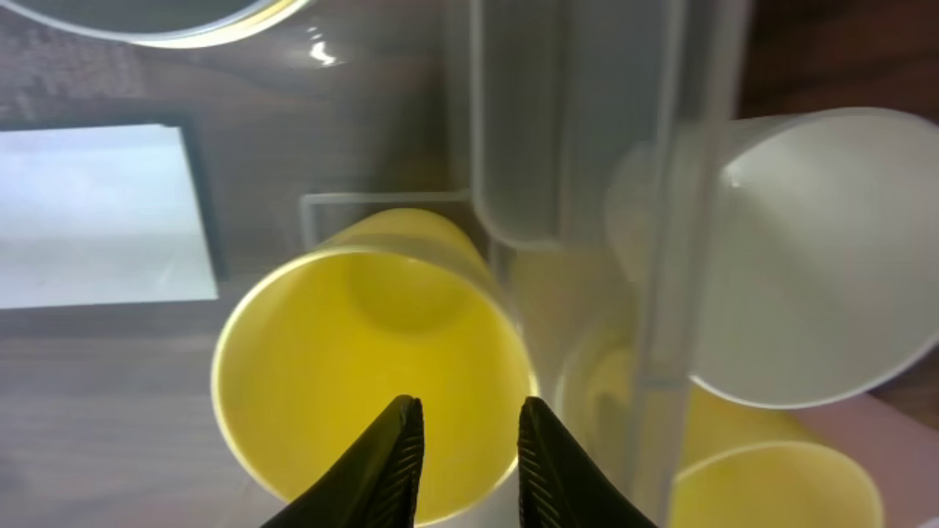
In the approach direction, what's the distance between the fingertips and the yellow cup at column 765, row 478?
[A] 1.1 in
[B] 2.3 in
[B] 2.3 in

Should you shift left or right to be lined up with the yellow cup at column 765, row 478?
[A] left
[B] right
[B] right

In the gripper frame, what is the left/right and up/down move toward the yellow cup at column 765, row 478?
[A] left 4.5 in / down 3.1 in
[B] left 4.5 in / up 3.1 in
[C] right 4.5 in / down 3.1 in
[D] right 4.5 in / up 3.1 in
[C] right 4.5 in / down 3.1 in

